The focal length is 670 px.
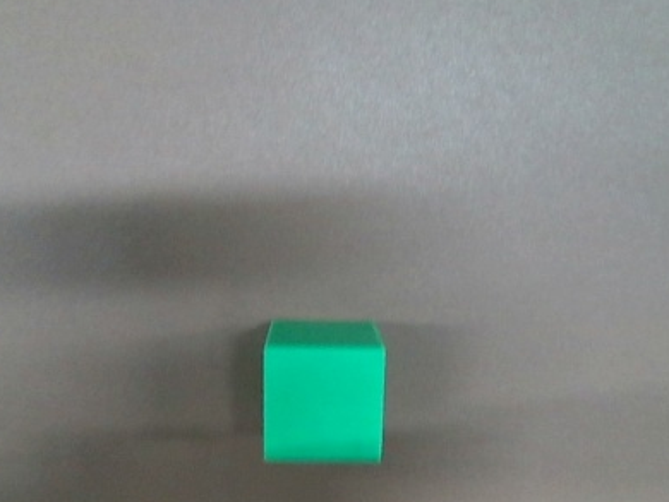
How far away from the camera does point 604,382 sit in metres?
0.226

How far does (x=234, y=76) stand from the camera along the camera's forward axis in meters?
0.209

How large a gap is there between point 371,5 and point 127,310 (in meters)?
0.124

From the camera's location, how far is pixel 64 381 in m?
0.220

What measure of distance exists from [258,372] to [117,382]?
4.8 cm

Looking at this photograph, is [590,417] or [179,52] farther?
[590,417]

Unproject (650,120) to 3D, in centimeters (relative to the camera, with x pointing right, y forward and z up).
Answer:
(10.0, 21.6, 4.1)

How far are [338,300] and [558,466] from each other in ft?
0.321

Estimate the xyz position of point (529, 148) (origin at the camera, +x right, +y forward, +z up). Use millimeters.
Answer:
(61, 216, 32)

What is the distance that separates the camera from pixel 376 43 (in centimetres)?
21.0

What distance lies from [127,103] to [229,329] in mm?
79

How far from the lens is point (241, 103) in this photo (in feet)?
0.691

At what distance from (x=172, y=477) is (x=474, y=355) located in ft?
0.370

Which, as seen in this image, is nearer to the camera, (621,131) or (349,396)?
(349,396)

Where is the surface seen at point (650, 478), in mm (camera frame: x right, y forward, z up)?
(112, 232, -81)

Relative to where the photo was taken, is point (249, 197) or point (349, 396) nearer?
point (349, 396)

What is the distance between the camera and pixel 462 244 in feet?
0.717

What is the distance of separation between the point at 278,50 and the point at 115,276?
0.292ft

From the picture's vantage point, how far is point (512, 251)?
220 millimetres

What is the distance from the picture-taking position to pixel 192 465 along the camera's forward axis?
0.225 metres

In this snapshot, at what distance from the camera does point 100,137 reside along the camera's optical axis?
21.0 centimetres
